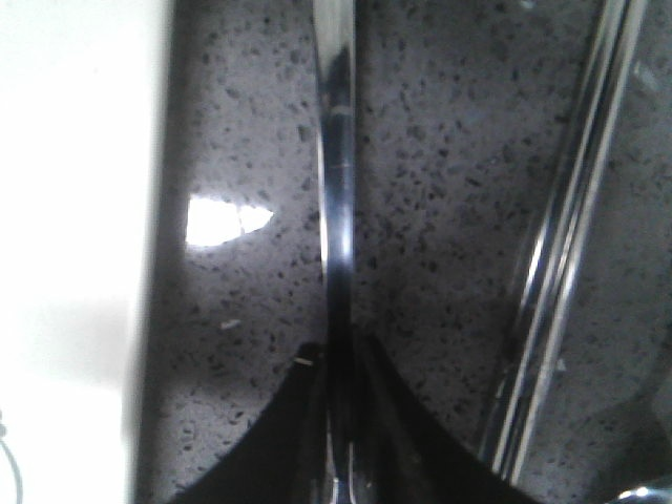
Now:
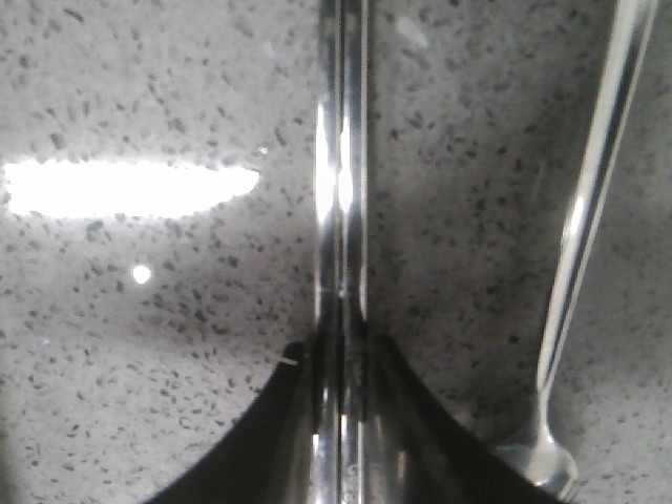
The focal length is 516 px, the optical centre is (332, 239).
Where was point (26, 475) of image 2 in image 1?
[177, 459]
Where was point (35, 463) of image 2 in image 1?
[190, 448]
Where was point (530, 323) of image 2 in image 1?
out of view
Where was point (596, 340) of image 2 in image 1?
out of view
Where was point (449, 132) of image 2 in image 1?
[661, 169]
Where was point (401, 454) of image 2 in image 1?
on the gripper
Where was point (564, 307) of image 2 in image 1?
out of view
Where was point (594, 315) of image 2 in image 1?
out of view
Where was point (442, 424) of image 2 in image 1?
on the gripper
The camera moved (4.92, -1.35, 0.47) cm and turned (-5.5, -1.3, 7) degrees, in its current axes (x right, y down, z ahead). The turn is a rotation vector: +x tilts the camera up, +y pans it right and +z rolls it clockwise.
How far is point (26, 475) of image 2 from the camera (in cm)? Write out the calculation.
Same point in image 1: (177, 459)
Lens distortion: small
With the camera's turn undone = (177, 459) rotated by (5.5, 1.3, -7) degrees = (219, 417)
Disparity in x = 219 - 26 = 193 px
Pixels from centre = 219 - 332 = -113 px
Depth = (focal length * move right - pixels from centre * move ahead) / disparity = (516 * 4.92 - (-113) * 0.47) / 193 = (2538.72 - (-53.11)) / 193 = 2591.83 / 193 = 13.4 cm
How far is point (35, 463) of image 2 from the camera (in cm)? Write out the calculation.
Same point in image 1: (190, 448)
Lens distortion: small
With the camera's turn undone = (190, 448) rotated by (5.5, 1.3, -7) degrees = (230, 406)
Disparity in x = 230 - 35 = 195 px
Pixels from centre = 230 - 332 = -102 px
Depth = (focal length * move right - pixels from centre * move ahead) / disparity = (516 * 4.92 - (-102) * 0.47) / 195 = (2538.72 - (-47.94)) / 195 = 2586.66 / 195 = 13.3 cm
